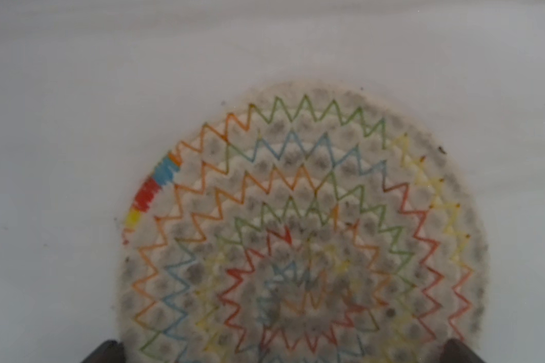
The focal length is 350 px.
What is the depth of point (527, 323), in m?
0.10
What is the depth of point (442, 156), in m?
0.10
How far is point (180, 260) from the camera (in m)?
0.09
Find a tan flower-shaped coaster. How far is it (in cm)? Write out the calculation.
Pixel: (303, 281)
Edges: (123, 268), (482, 294)
Apparent span = √((482 − 123)² + (294 − 268)²) = 360 px
Actual span ≈ 10.1 cm
Distance from the camera = focal length × actual span / apparent span = 350 × 10.1 / 360 = 9.8 cm
